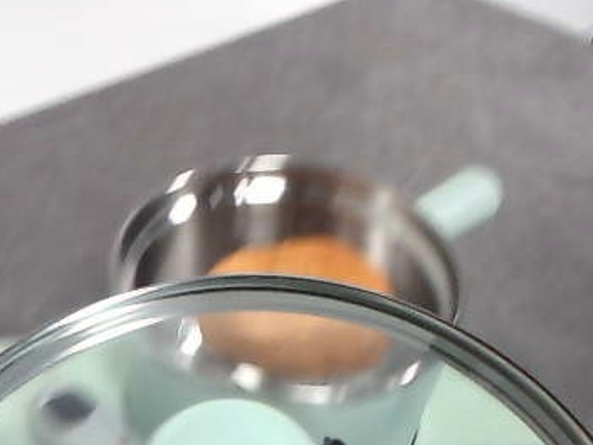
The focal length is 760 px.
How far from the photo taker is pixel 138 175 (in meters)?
0.63

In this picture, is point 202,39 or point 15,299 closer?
point 15,299

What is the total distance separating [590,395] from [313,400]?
10.43 inches

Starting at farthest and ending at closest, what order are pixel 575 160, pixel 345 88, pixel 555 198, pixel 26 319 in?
pixel 345 88
pixel 575 160
pixel 555 198
pixel 26 319

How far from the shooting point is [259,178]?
401 millimetres

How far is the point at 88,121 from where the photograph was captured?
0.69 m

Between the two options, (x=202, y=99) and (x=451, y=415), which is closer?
(x=451, y=415)

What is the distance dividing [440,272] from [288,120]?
1.245 feet

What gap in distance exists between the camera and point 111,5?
2.334 feet

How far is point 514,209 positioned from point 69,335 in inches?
20.22

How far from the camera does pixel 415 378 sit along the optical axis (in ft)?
1.02

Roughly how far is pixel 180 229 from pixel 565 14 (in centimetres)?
119.7

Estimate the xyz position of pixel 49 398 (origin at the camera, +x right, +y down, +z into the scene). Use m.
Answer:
(-0.110, 0.079, 0.328)

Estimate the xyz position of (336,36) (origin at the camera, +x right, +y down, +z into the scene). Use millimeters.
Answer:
(43, -204, 869)

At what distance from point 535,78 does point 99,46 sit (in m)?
0.44

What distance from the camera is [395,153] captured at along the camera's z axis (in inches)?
27.32

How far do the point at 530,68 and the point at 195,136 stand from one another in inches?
14.93

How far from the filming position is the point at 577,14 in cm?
143.4

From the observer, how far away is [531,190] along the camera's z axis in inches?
26.19

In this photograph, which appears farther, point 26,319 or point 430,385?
point 26,319

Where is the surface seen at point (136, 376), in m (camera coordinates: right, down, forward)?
(-0.071, 0.069, 0.332)

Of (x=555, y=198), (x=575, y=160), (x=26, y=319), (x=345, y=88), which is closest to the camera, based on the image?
(x=26, y=319)

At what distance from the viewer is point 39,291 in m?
0.51
